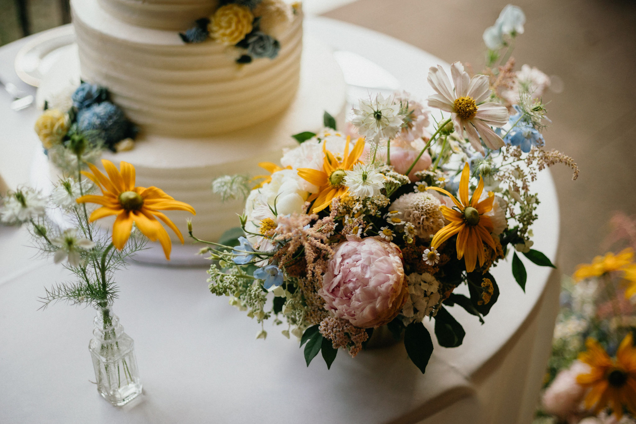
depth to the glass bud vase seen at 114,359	29.9 in.
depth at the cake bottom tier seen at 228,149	37.4 in.
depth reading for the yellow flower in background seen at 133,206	25.9 in.
